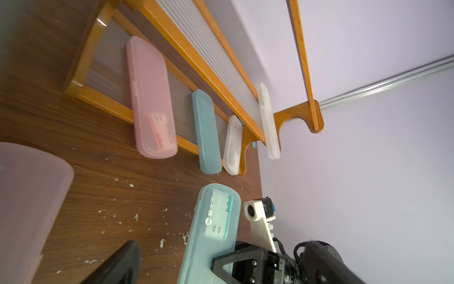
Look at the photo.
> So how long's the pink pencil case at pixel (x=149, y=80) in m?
about 0.224 m
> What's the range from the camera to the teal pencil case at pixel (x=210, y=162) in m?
about 0.410 m
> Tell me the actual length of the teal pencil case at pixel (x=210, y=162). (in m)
about 0.220 m
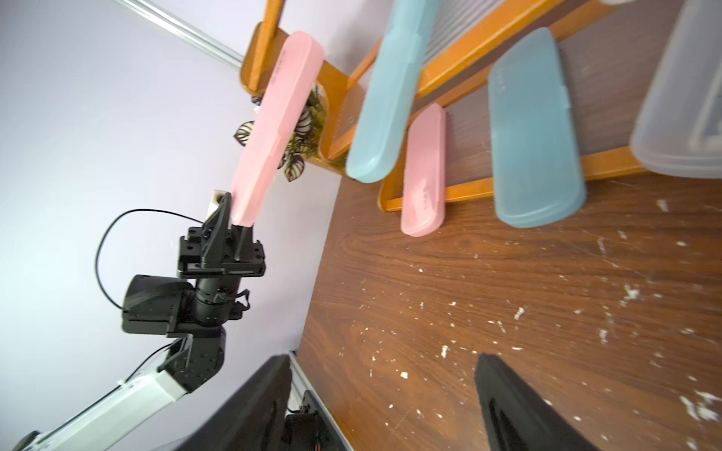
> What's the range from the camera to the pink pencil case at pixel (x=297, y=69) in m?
about 0.267 m
